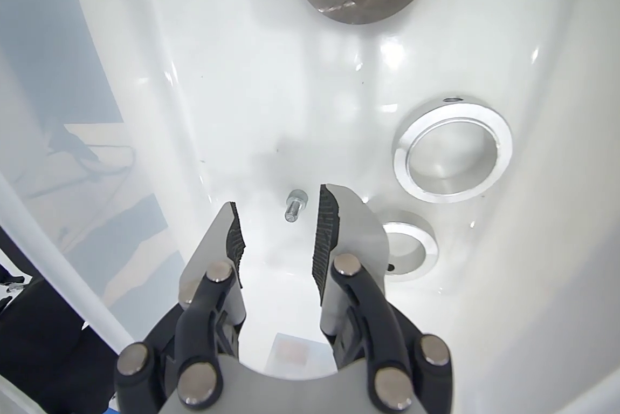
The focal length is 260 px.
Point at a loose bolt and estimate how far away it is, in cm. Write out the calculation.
Position in the image: (295, 205)
Edge pixels: (287, 221), (302, 190)
Size in the image = sqrt((302 - 287)^2 + (221 - 190)^2) = 34 px
True size ≈ 2.2 cm
Depth = focal length * true size / size in the image = 260 * 2.2 / 34 = 16.8 cm
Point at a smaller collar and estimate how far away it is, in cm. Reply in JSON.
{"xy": [412, 248], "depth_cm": 16.4}
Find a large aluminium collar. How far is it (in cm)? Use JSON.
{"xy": [452, 148], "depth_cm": 12.2}
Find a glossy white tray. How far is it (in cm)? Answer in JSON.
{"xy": [560, 203], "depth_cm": 12.5}
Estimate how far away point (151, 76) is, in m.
0.138
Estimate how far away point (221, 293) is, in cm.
7.9
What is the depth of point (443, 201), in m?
0.131
